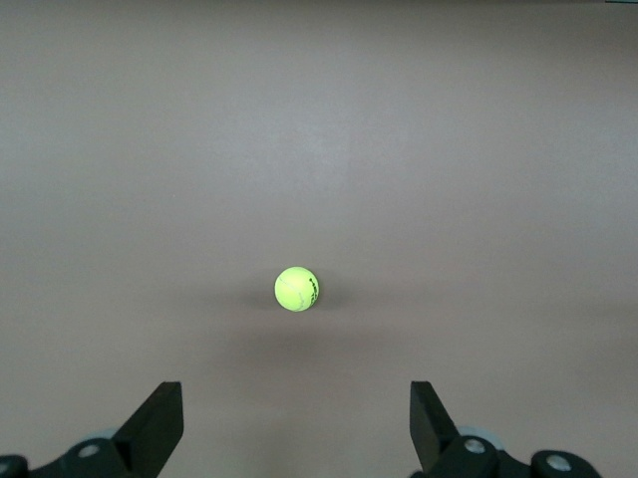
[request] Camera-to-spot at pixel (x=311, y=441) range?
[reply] 0.619 metres
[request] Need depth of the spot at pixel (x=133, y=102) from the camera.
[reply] 0.554 metres
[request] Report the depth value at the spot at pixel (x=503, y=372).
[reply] 0.603 metres
